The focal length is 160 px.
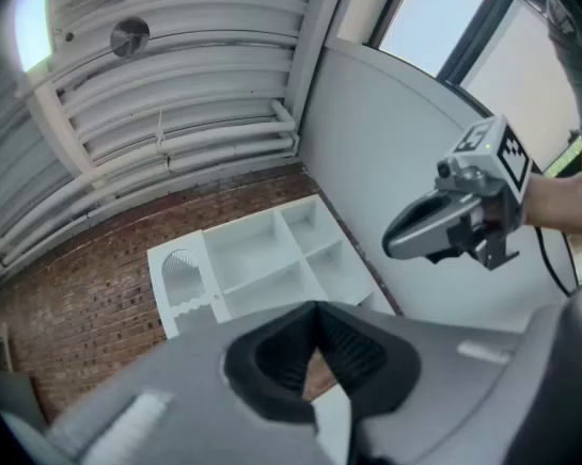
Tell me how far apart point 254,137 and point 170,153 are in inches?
28.19

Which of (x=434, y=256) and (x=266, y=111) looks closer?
(x=434, y=256)

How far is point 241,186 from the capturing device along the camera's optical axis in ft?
4.38

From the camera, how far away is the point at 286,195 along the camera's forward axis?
4.483ft

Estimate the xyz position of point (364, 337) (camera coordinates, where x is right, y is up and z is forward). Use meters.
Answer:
(0.033, -0.050, 0.063)

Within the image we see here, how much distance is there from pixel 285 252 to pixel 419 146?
96.1 centimetres

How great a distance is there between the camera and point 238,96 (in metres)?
1.05

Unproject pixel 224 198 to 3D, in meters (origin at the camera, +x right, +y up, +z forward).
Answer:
(-0.536, 0.265, 1.247)

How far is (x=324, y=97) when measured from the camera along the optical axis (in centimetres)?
102.4

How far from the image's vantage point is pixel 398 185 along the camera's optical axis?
2.604ft

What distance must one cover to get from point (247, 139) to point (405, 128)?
3.998ft

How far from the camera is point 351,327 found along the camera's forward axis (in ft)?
0.24

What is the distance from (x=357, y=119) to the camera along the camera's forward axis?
868 mm

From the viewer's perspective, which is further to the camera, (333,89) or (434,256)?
(333,89)

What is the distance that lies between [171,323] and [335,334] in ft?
2.62

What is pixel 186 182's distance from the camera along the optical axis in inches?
47.91

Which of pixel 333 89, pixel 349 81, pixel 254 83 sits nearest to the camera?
pixel 349 81

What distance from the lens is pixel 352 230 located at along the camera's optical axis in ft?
4.18

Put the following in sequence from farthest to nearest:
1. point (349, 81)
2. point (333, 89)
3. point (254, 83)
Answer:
point (254, 83)
point (333, 89)
point (349, 81)

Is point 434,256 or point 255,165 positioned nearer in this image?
point 434,256

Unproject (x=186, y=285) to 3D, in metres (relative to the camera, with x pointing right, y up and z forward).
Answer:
(-0.491, -0.250, 0.683)

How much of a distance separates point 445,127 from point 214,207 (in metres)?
1.53

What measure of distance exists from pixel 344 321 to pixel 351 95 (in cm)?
126.6
